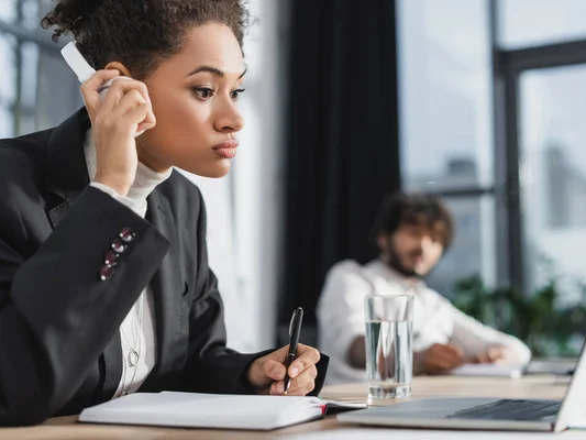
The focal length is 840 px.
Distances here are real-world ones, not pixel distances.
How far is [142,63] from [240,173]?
330 centimetres

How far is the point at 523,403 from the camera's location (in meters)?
1.12

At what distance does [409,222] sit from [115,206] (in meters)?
2.53

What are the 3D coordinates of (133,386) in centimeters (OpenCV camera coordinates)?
(-25, 27, 135)

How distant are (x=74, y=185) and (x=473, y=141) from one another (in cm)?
376

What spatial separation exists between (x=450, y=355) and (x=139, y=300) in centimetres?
115

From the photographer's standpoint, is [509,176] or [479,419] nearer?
[479,419]

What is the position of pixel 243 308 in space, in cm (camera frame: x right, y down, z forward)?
(-27, 49, 464)

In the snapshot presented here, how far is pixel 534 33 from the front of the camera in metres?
4.65

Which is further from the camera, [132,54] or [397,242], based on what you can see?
[397,242]

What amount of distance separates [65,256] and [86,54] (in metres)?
0.58

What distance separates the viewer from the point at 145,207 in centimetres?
143

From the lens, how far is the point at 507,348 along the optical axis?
2.93m

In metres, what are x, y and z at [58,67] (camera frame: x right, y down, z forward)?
(-0.93, -0.60, 3.35)

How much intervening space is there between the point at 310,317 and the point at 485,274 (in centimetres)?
104

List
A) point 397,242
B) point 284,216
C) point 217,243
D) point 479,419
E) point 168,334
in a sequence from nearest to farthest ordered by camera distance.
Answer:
point 479,419
point 168,334
point 397,242
point 217,243
point 284,216

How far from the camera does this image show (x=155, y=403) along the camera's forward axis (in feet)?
3.48

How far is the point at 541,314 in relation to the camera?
4.27m

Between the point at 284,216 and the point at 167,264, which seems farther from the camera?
the point at 284,216

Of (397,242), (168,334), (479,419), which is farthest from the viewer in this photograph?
(397,242)

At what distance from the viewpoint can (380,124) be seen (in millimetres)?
4797

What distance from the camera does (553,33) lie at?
15.0 ft

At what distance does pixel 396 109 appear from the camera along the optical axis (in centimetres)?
478
